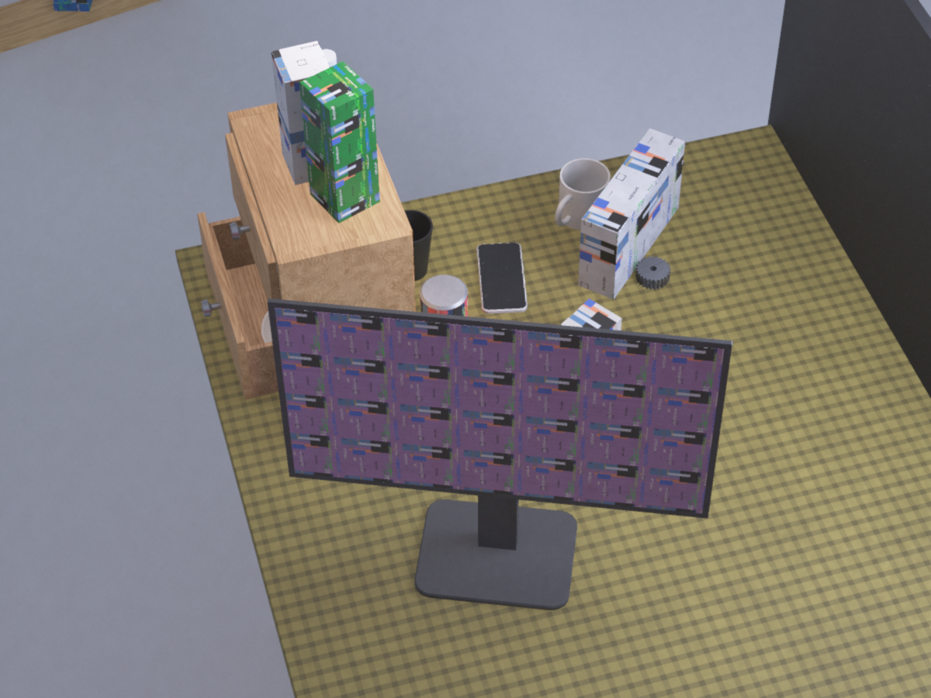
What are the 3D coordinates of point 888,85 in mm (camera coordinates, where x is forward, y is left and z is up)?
(2906, -625, 389)

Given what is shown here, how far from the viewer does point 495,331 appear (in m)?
2.45

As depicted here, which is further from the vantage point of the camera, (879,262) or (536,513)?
(879,262)

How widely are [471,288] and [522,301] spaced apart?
0.296 ft

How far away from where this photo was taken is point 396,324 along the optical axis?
2.47 m

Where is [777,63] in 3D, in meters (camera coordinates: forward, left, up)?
(3.323, -0.527, 0.481)

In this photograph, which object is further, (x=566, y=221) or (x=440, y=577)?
(x=566, y=221)

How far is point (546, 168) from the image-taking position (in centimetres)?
456.2

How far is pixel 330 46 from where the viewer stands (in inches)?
191.22

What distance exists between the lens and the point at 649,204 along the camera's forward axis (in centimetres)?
312.8

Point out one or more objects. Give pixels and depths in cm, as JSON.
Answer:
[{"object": "monitor", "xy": [499, 430], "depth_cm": 260.1}, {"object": "box", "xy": [630, 213], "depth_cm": 306.3}]

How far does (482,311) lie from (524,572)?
512 mm

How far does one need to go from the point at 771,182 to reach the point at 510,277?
0.50 metres

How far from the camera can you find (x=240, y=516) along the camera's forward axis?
12.838 ft

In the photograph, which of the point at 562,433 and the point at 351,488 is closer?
the point at 562,433

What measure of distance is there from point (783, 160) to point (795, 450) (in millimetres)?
631

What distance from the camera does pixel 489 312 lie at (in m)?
3.13

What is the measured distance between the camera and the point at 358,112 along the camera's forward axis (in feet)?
8.85
